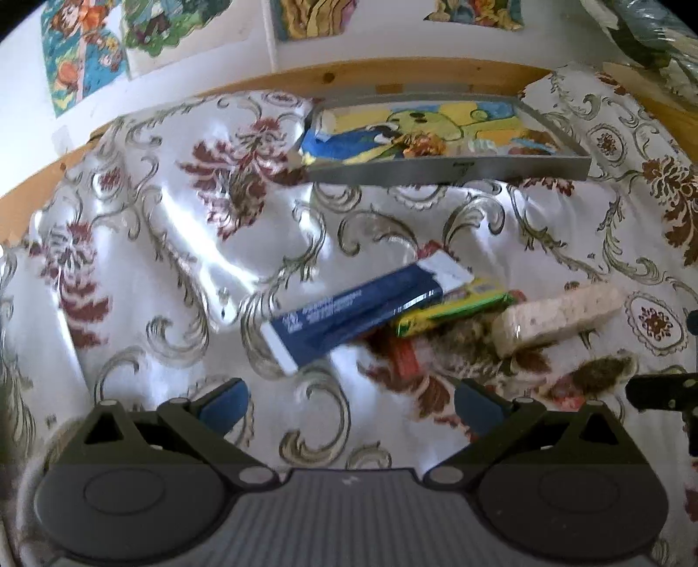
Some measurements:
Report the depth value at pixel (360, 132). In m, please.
approximately 0.441 m
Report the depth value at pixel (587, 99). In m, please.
approximately 0.349 m
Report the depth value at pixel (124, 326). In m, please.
approximately 0.223 m
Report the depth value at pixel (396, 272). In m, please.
approximately 0.256 m
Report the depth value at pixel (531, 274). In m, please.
approximately 0.286 m
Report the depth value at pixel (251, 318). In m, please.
approximately 0.259 m
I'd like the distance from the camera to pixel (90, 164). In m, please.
approximately 0.289 m
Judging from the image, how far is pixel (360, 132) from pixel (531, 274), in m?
approximately 0.323 m
